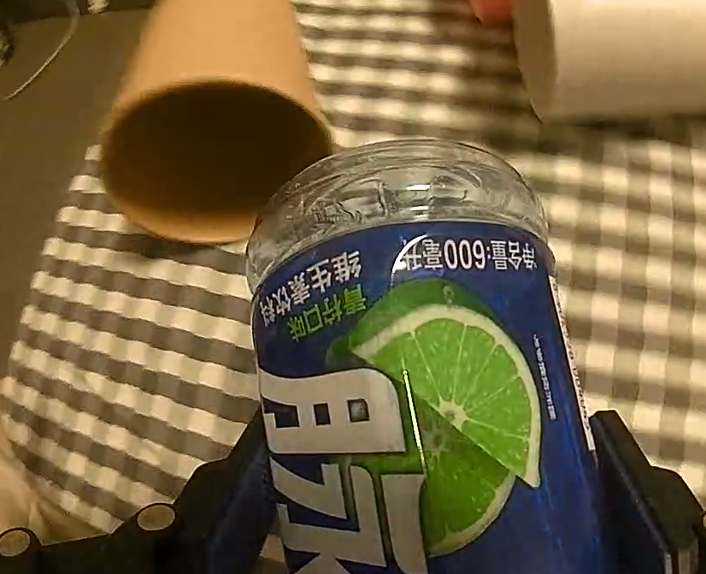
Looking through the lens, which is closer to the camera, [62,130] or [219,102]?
[219,102]

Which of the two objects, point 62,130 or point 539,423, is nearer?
point 539,423

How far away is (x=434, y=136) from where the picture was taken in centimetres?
21.9

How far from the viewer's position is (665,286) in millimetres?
174

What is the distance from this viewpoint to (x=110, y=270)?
0.232 meters

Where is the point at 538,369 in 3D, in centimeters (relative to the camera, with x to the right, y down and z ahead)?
(3.2, 1.5, 8.6)

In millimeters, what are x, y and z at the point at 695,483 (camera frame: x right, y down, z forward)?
(117, 71, 147)

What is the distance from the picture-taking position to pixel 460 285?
0.088 m

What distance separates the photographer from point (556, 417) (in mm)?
84

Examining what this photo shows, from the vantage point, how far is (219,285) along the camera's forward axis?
0.215 meters

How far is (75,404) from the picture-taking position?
0.213m

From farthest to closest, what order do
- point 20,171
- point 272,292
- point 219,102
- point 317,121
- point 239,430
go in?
point 20,171 → point 219,102 → point 239,430 → point 317,121 → point 272,292

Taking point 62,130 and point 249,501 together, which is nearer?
point 249,501

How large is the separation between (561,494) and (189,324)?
16.9cm

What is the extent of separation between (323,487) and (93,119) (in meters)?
0.648

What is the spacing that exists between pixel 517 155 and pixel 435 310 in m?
0.145

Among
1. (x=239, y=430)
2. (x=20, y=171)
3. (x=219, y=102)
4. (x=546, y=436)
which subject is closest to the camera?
(x=546, y=436)

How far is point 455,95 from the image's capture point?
0.738 ft

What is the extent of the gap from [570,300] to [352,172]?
0.116 meters

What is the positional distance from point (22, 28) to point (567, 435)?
1.046 meters

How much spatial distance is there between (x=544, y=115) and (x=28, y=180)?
0.637 metres

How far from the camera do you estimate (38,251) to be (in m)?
0.539

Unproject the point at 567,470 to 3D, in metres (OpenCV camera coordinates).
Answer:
(0.036, 0.032, 0.081)
